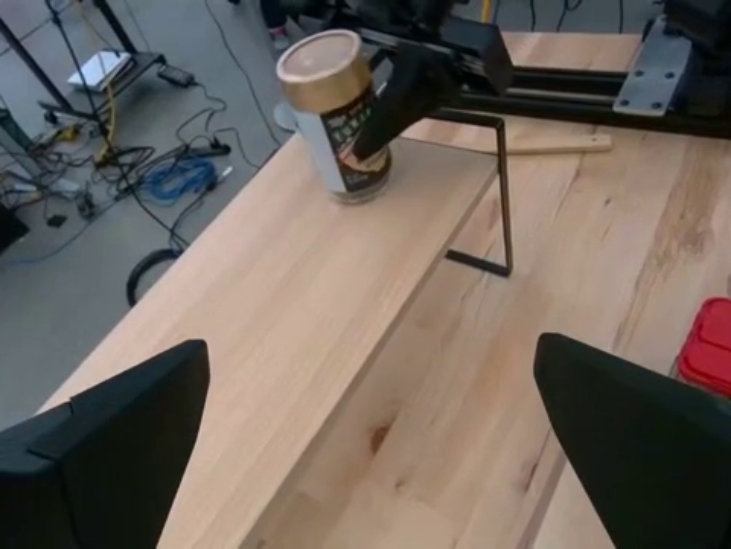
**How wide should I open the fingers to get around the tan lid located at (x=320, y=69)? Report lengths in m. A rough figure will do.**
0.05 m.

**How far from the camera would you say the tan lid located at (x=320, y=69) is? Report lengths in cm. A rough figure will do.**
31 cm.

